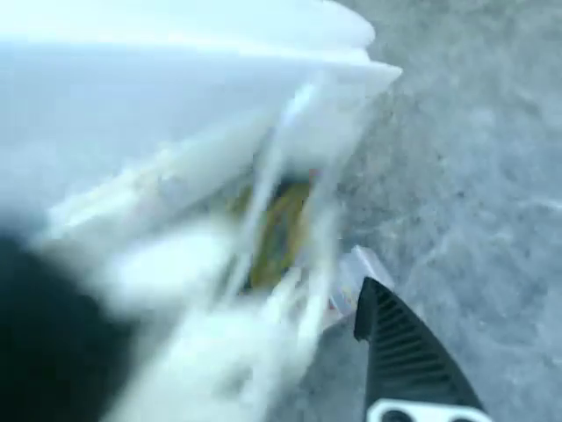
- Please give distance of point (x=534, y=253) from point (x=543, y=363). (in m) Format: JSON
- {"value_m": 0.031}
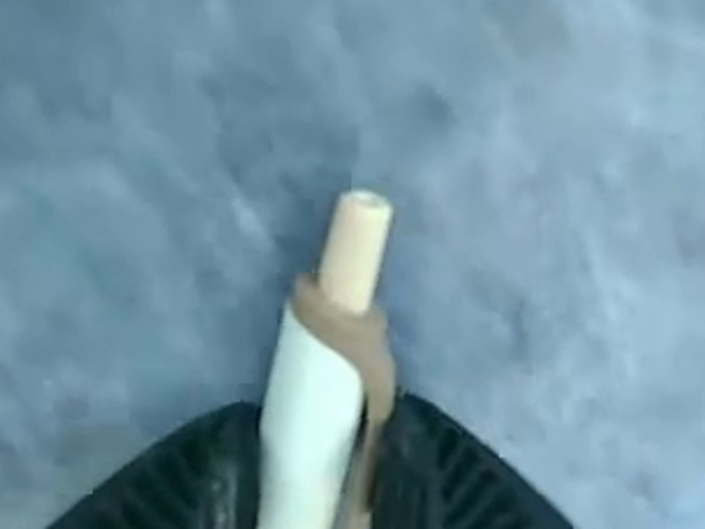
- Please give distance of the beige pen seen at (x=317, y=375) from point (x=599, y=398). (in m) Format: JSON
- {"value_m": 0.032}
